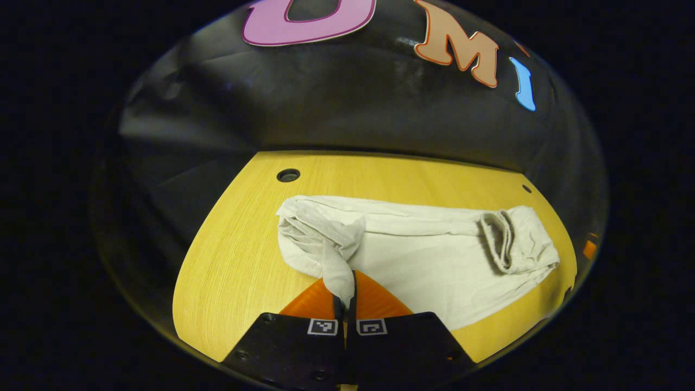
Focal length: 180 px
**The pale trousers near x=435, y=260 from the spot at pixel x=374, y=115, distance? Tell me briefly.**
approx 14.9in

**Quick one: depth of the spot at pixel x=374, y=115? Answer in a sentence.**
It's about 15.0in away.

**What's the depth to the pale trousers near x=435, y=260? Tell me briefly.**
Roughly 8.4in.

